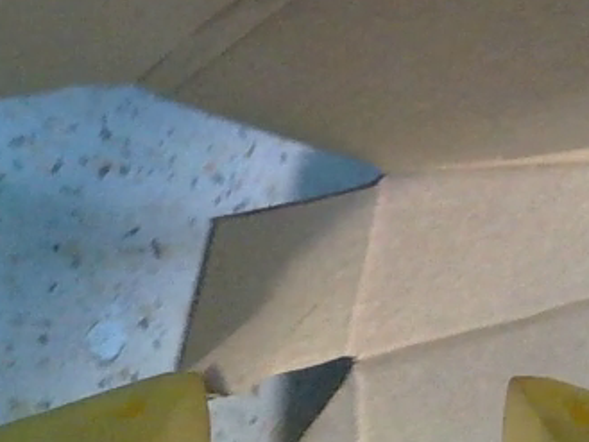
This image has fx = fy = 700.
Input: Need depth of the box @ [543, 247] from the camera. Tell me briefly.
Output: Depth: 15.9 centimetres.
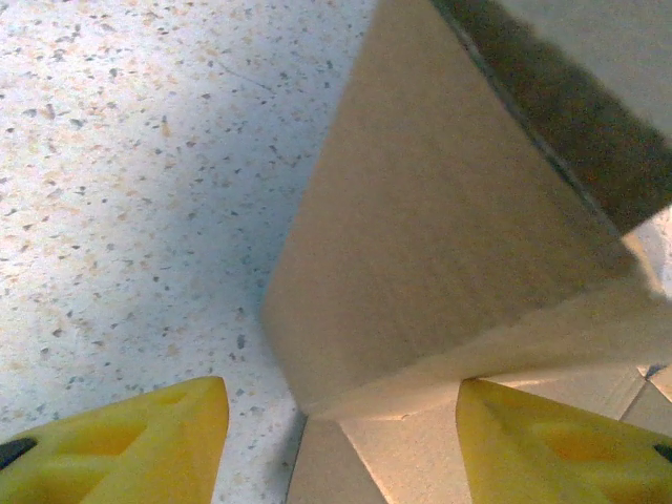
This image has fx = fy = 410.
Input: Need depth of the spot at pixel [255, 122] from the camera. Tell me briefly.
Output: Depth: 18.5 centimetres.
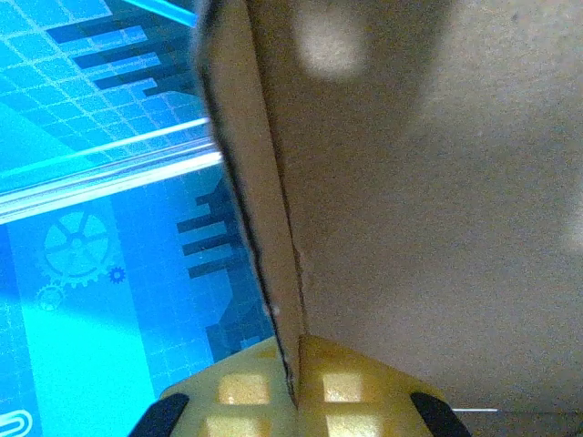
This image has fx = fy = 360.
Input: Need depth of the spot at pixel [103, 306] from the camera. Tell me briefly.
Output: Depth: 62.9 centimetres.
